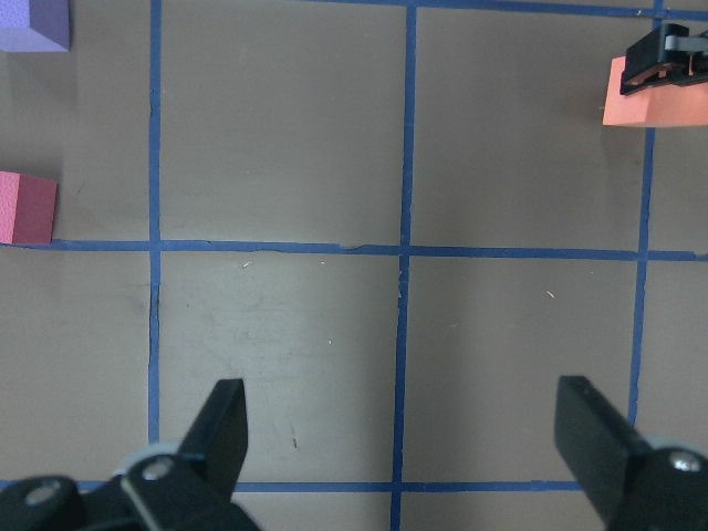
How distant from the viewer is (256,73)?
488 millimetres

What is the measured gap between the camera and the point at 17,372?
0.495m

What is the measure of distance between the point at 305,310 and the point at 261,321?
0.044 meters

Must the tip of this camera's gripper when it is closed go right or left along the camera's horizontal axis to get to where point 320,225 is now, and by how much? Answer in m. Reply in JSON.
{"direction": "left", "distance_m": 0.053}

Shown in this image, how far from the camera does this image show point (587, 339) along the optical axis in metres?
0.522

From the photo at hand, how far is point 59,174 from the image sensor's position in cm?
48.5

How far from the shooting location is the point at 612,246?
51.7cm

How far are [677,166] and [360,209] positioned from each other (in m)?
0.320

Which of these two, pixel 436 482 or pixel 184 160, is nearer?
pixel 184 160

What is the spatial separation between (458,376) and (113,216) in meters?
0.369

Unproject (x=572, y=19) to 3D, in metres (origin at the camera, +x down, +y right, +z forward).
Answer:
(-0.237, 0.203, 0.500)

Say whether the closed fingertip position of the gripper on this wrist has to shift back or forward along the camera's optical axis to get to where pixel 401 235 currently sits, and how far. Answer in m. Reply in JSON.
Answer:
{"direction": "forward", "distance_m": 0.346}

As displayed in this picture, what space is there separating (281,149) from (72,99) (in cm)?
19.9

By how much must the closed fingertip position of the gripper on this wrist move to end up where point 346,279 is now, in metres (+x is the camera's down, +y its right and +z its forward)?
(-0.024, -0.027, 0.346)

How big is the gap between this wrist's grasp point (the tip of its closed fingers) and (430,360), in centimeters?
36.4

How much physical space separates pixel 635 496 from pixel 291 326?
17.08 inches

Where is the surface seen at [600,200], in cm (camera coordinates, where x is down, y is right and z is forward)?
(-6.3, 23.5, 51.3)

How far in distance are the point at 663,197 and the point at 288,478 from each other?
0.468 metres

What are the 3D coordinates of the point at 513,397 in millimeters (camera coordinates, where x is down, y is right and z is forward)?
(135, 152, 522)

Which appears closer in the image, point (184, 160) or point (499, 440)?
point (184, 160)

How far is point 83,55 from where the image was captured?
479mm

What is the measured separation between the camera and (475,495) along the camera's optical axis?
1.725 feet

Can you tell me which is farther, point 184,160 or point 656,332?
point 656,332

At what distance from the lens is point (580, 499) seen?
0.533 metres

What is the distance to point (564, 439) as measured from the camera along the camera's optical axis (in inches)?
5.44
